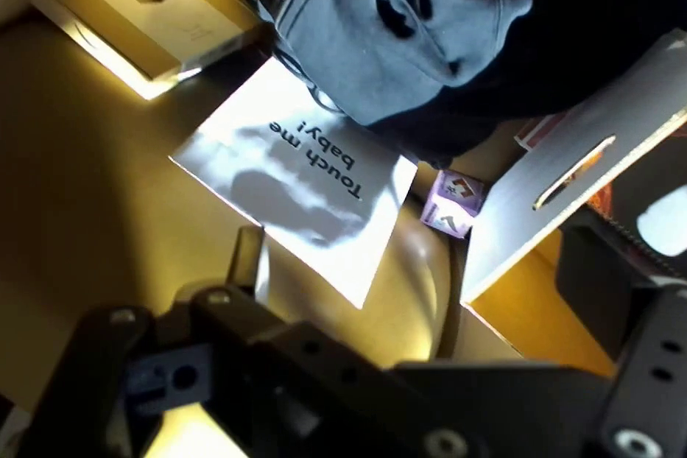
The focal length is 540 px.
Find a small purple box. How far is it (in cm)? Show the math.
Pixel: (453, 205)
Endpoints: (441, 231), (465, 175)
Apparent size = sqrt((465 - 441)**2 + (231 - 175)**2) = 61 px
Physical size ~ 8.8 cm
Depth = focal length * physical size / apparent size = 540 * 8.8 / 61 = 77.9 cm
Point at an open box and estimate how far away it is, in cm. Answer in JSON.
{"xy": [519, 218], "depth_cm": 59.2}
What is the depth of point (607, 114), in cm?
56.3
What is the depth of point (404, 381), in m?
0.083
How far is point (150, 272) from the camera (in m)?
0.473
